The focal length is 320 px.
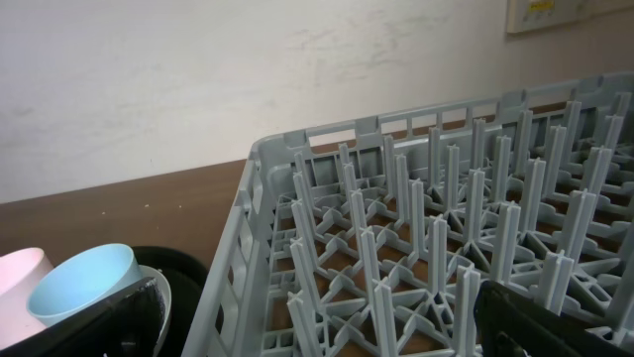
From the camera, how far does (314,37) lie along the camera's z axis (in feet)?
1.782

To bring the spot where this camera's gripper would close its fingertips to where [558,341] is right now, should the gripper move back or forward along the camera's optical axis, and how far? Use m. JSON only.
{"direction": "back", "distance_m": 0.034}

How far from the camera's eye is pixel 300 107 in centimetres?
59.9

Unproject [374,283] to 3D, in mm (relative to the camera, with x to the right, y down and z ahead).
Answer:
(47, 82, 248)

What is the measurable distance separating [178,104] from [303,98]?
230 millimetres

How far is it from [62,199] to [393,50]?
69.8 centimetres

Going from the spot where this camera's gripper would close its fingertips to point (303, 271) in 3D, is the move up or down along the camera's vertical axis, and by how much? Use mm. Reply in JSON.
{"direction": "down", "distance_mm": 39}

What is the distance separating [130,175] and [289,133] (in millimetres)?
417

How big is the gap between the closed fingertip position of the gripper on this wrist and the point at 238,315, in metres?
0.157

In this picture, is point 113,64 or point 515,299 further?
point 113,64

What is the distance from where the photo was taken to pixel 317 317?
0.886 ft

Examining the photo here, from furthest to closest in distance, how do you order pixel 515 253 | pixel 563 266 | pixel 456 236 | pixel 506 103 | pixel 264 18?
1. pixel 264 18
2. pixel 506 103
3. pixel 456 236
4. pixel 515 253
5. pixel 563 266

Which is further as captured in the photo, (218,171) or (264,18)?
(218,171)

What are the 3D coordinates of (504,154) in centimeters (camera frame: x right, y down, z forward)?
(19.7, -2.4, 33.1)

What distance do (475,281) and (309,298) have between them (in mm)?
125

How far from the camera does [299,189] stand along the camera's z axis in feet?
1.271

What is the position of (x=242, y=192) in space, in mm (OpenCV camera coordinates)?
(-69, 15, 309)

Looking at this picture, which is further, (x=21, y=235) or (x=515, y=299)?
(x=21, y=235)

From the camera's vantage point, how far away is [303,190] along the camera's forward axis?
15.55 inches

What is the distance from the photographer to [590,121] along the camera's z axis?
17.01 inches

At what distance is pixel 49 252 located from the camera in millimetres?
476

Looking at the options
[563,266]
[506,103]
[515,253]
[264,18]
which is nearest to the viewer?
[563,266]

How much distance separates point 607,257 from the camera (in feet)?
0.883

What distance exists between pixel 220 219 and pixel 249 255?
0.201 meters

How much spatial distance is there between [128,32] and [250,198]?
1.385 feet

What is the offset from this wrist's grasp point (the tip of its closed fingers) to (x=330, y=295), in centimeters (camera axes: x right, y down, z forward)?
(1.5, 7.1, 19.4)

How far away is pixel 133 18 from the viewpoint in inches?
20.58
